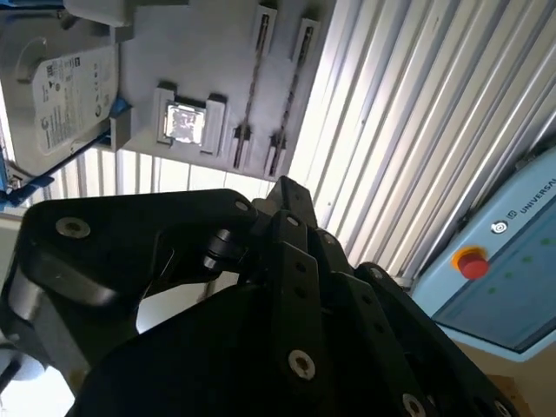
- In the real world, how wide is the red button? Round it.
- Approx. 1 inch.
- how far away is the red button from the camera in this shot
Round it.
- Approx. 15 inches.
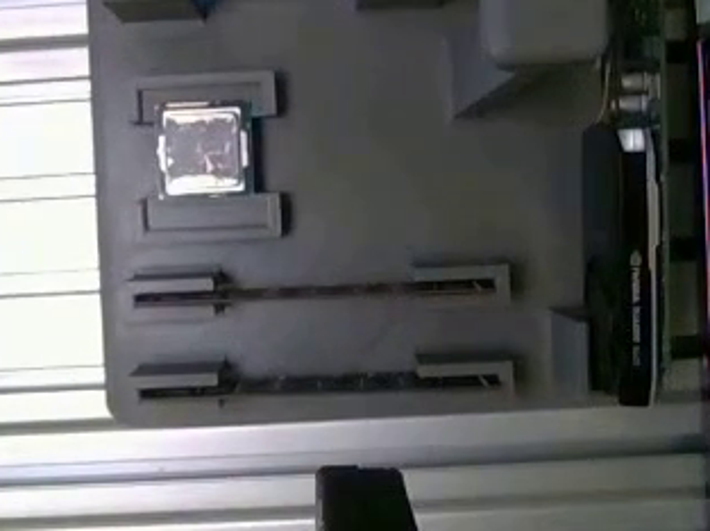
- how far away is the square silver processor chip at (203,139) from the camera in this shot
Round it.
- Approx. 13 inches.
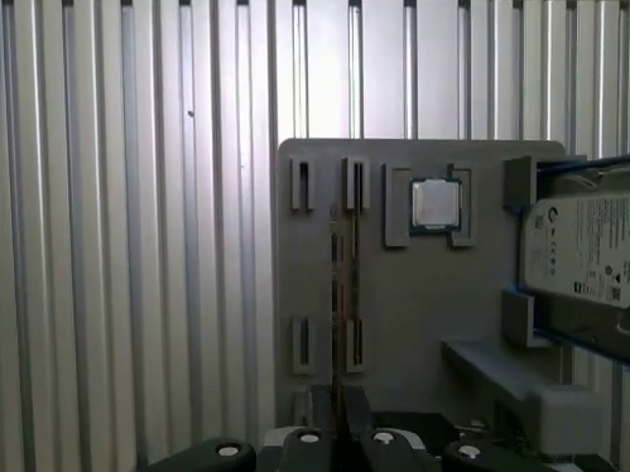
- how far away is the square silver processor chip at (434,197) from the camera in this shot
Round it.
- Approx. 13 inches.
